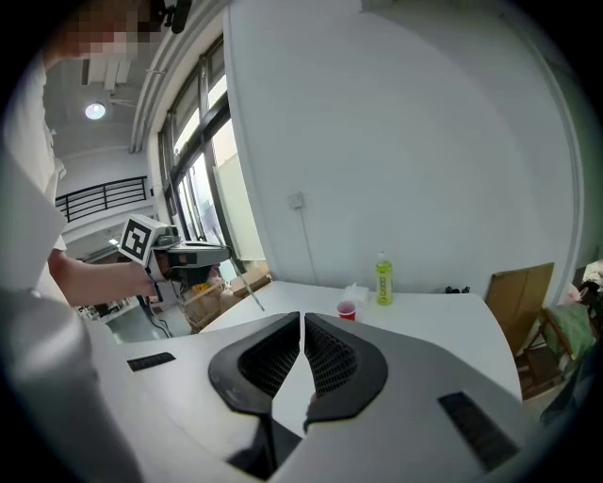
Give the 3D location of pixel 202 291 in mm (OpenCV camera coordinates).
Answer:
(-1083, 533, 1310)

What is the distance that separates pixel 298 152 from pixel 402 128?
0.530 m

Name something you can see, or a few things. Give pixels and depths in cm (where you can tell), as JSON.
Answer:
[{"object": "cup", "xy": [346, 310], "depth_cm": 46.0}, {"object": "straw", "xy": [250, 291]}]

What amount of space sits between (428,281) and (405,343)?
0.806 meters

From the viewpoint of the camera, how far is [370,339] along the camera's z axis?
0.202 feet

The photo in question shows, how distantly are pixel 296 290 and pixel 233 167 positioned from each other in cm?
144.1

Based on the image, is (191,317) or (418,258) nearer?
(418,258)

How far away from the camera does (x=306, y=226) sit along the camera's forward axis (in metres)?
0.819

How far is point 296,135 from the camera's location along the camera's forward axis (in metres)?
0.679

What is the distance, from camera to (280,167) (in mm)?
783

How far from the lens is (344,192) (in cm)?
66.7

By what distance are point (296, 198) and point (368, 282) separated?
621 mm

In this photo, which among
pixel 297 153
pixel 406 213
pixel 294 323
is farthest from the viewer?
pixel 297 153

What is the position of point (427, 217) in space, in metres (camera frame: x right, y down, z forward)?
(0.561, -0.109, 0.516)

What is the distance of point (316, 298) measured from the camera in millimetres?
683

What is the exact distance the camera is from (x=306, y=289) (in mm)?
789

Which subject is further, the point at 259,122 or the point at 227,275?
the point at 227,275

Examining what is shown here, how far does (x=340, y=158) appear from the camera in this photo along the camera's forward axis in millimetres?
623
